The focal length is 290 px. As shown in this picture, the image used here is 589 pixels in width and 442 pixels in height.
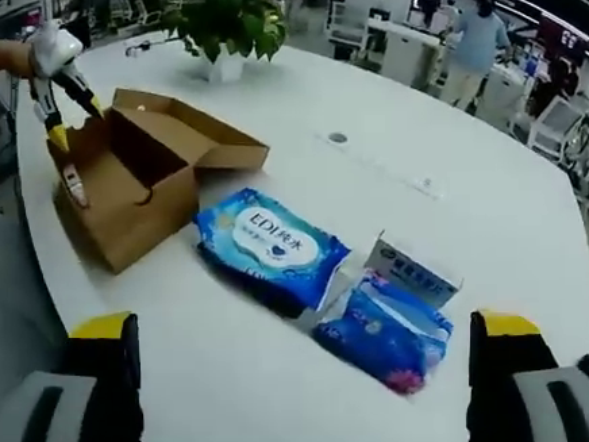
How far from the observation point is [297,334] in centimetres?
29.8

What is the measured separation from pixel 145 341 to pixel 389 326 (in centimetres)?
25.7

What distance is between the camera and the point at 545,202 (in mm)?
521

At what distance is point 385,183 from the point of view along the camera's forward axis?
0.498m

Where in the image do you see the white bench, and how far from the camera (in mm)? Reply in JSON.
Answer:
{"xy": [274, 414], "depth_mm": 234}

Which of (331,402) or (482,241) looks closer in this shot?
(331,402)

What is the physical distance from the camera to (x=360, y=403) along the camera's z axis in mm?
246

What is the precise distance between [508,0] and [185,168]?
6.752m

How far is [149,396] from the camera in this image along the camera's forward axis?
22.4 cm

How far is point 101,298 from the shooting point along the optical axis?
28.8cm

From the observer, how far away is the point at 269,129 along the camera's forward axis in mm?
587

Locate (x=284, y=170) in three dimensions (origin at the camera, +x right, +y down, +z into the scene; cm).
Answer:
(-1.8, -8.7, 49.3)

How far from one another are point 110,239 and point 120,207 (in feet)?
0.135

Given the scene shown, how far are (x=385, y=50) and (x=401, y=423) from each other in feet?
10.812

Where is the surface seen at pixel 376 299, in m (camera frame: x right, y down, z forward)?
(0.080, 0.079, 0.269)

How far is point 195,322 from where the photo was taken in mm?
293

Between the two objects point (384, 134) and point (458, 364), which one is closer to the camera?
point (458, 364)

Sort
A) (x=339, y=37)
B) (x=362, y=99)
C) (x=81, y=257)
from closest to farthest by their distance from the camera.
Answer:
(x=81, y=257) → (x=362, y=99) → (x=339, y=37)
